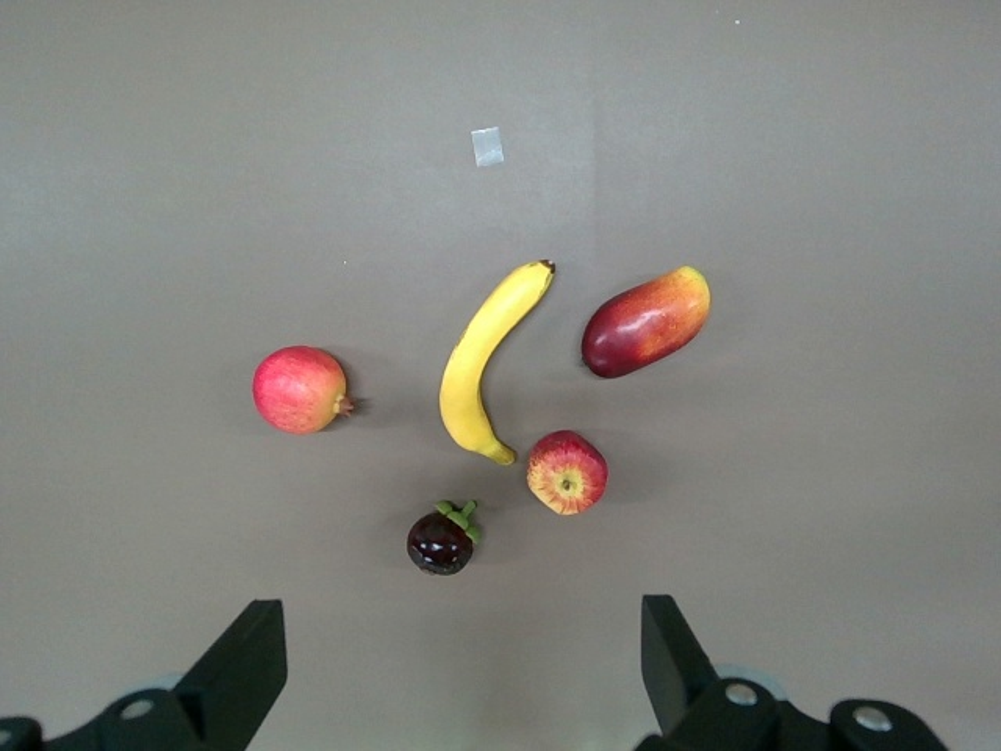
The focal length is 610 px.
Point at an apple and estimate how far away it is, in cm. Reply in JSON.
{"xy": [565, 473], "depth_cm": 51.7}
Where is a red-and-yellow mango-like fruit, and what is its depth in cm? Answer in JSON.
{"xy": [648, 321], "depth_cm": 49.3}
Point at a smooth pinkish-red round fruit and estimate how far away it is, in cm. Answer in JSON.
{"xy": [302, 388], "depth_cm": 50.5}
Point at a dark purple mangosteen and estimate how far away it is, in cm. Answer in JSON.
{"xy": [441, 540], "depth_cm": 54.8}
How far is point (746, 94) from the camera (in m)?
0.506
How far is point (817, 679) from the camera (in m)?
0.615
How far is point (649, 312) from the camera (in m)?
0.493
